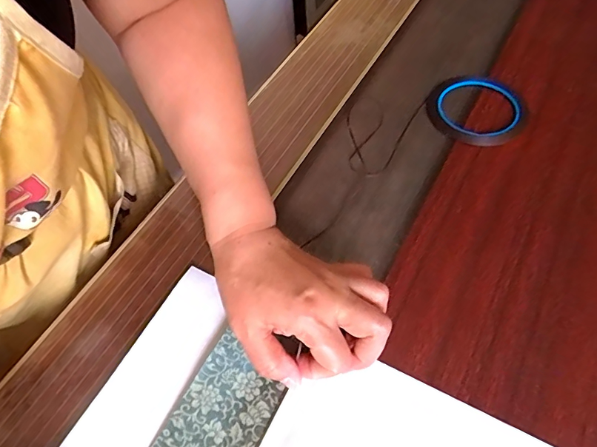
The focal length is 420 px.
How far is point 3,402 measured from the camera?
31.2cm

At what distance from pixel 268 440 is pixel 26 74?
257 mm

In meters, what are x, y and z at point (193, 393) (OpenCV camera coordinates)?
(-0.075, 0.121, 0.295)

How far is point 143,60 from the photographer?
30.4 cm

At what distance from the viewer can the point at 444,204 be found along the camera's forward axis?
37.7 centimetres

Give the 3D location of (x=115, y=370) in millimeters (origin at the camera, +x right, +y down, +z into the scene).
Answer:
(-139, 112, 316)

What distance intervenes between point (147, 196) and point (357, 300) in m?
0.30

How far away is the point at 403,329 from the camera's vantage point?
319mm

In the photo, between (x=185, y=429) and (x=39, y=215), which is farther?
(x=185, y=429)

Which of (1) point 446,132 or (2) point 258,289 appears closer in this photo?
(2) point 258,289

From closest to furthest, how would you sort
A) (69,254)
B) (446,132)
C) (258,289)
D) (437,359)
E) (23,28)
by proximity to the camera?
1. (23,28)
2. (258,289)
3. (437,359)
4. (69,254)
5. (446,132)

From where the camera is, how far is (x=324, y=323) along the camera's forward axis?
273 mm

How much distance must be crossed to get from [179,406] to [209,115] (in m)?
0.21

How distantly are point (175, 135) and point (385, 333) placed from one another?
208 millimetres

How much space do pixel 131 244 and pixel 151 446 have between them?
173 millimetres

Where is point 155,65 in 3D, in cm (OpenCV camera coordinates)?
(-10.3, -11.4, 29.9)

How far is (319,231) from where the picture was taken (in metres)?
0.38

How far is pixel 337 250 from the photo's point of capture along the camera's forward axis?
360 mm

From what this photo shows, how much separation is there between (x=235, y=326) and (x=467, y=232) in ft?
0.71

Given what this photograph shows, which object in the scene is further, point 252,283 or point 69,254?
point 69,254

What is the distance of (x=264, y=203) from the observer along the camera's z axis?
1.010 ft

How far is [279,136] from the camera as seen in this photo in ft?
1.64

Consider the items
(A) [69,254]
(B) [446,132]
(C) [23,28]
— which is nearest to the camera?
(C) [23,28]
